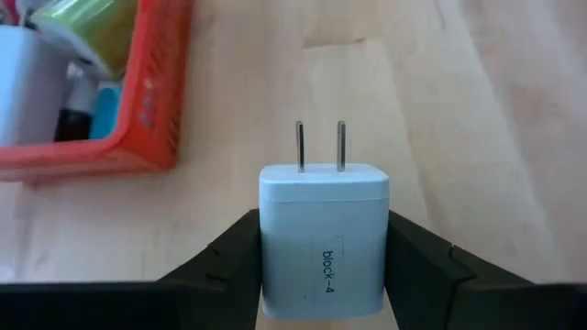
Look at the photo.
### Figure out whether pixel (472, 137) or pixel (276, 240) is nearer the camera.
pixel (276, 240)

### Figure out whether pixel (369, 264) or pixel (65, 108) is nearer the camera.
pixel (369, 264)

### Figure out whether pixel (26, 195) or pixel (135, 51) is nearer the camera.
pixel (135, 51)

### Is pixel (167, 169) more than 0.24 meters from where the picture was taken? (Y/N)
N

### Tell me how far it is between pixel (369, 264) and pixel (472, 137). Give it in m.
0.093 meters

